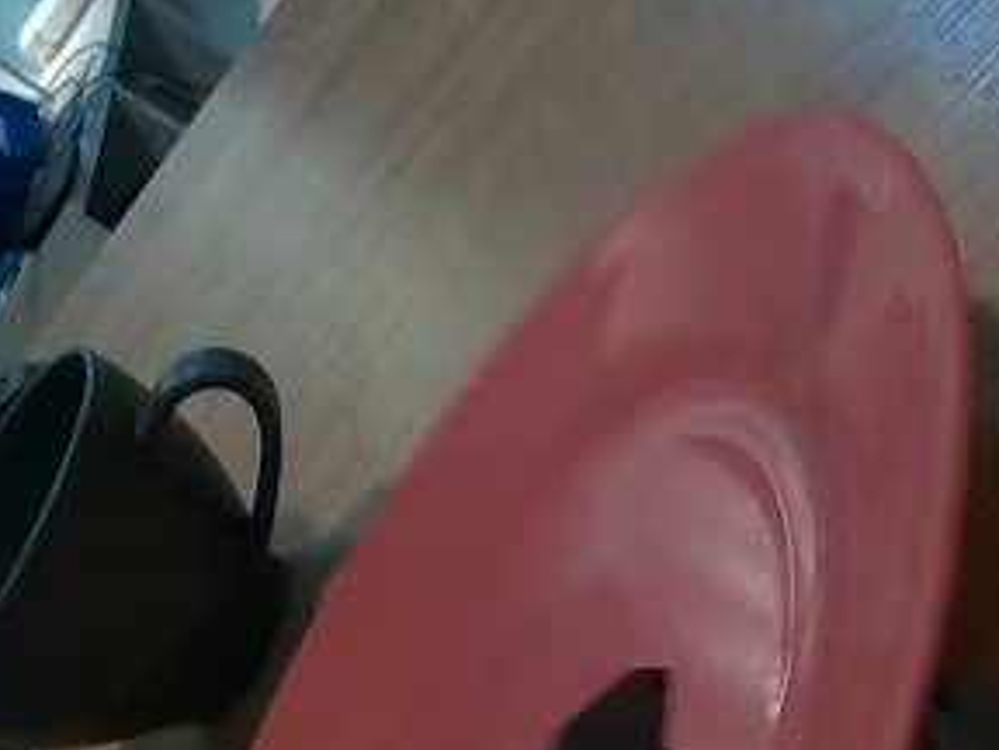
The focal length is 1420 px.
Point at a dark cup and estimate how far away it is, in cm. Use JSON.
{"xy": [98, 588], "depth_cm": 28.9}
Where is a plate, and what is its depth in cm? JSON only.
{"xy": [698, 477], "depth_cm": 20.1}
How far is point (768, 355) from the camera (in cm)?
19.0
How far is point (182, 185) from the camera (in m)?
0.62
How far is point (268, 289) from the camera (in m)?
0.45
